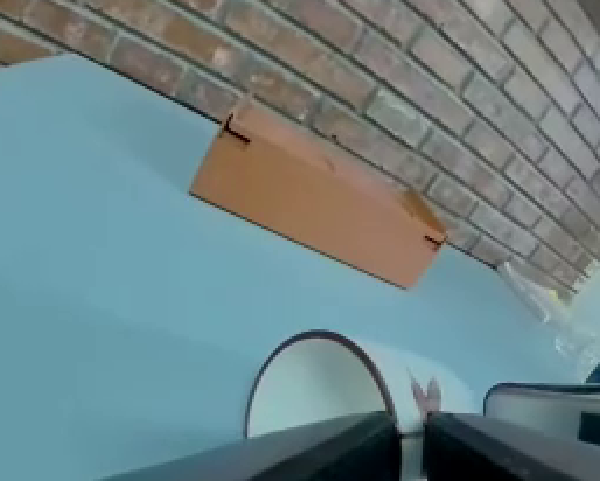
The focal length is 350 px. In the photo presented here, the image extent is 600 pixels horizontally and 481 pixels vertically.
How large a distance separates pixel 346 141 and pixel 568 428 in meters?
0.496

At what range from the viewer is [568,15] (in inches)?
17.09

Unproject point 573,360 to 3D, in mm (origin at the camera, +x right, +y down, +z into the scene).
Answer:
(439, 205, 446)

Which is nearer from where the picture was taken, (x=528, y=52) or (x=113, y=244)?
(x=113, y=244)

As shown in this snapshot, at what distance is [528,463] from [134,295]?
197mm

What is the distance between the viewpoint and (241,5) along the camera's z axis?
17.08 inches

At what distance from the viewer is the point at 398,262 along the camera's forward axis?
13.69 inches

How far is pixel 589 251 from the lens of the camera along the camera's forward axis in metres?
0.721

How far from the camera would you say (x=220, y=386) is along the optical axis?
174 millimetres

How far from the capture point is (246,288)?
9.71 inches

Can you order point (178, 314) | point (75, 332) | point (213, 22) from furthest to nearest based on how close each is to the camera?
point (213, 22) > point (178, 314) > point (75, 332)

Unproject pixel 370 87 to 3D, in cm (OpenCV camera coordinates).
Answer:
(9.7, -23.2, 50.0)

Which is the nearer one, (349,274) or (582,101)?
(349,274)

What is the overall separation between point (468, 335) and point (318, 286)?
0.641 feet

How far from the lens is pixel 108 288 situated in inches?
7.49

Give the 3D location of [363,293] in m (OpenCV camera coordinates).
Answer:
(0.057, 0.049, 0.319)

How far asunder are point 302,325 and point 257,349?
0.045m

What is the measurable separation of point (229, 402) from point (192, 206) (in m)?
0.174

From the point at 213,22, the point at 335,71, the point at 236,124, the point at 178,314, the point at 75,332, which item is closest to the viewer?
the point at 75,332

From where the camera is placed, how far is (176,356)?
0.583 ft

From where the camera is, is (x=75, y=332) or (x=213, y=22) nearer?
(x=75, y=332)

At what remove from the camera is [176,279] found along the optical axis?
0.221m

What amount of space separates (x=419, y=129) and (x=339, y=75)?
0.516 ft
